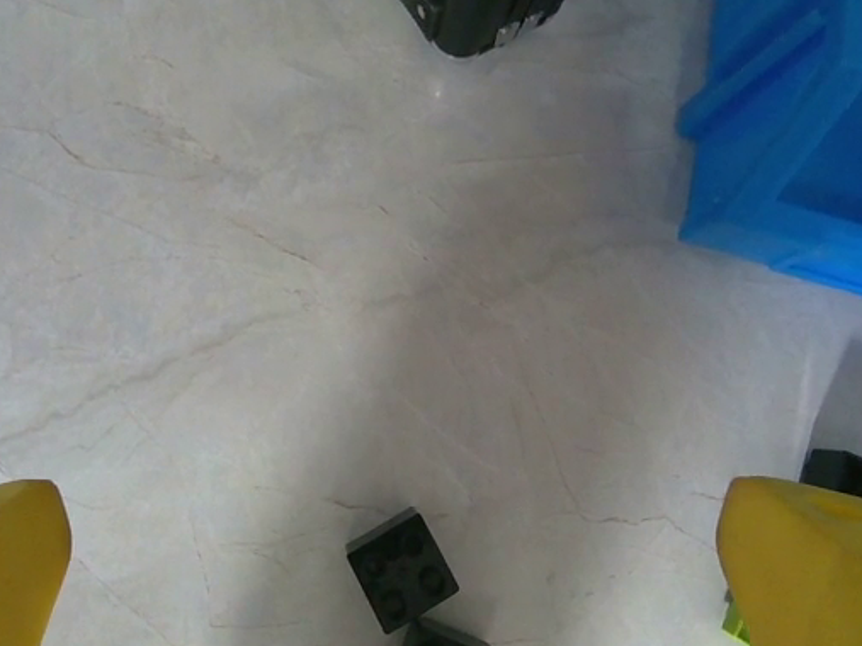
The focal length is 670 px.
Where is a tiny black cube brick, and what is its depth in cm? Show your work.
Pixel: (398, 563)
Edges: (378, 527), (423, 612)
Size in pixels = sqrt((423 - 378)^2 + (612 - 527)^2) = 96 px
Physical size: about 3.5 cm
Distance from the camera = focal length * physical size / size in pixels = 670 * 3.5 / 96 = 24.4 cm
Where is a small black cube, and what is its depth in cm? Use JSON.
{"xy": [436, 645], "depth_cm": 23.6}
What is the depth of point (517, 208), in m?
0.300
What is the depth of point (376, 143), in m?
0.301
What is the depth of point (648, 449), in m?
0.281
